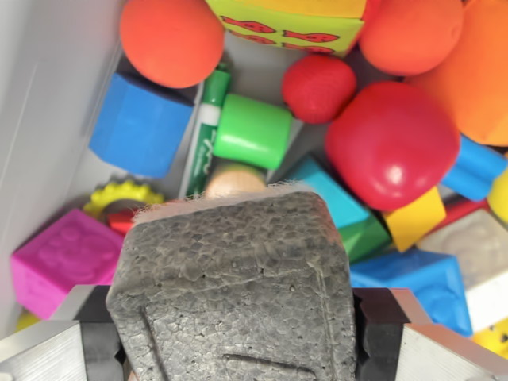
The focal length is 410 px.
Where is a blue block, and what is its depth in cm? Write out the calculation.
Location: (144, 119)
Opposite edges: (101, 111), (179, 143)
Apparent size = √((179 - 101)² + (143 - 111)²) = 84 px
Actual size ≈ 4.9 cm
Distance from the camera = focal length · actual size / apparent size = 410 · 4.9 / 84 = 23.9 cm
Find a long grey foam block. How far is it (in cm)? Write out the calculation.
Location: (230, 290)
Opposite edges: (113, 283), (349, 283)
Apparent size = 349 - 113 = 236 px
Actual size ≈ 5.1 cm
Distance from the camera = focal length · actual size / apparent size = 410 · 5.1 / 236 = 8.9 cm
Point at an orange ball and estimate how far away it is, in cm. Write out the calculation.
Location: (171, 37)
Opposite edges: (122, 44), (223, 44)
Apparent size = 223 - 122 = 101 px
Actual size ≈ 5.6 cm
Distance from the camera = focal length · actual size / apparent size = 410 · 5.6 / 101 = 22.7 cm
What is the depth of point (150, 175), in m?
0.256
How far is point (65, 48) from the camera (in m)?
0.201
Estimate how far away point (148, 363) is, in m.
0.096
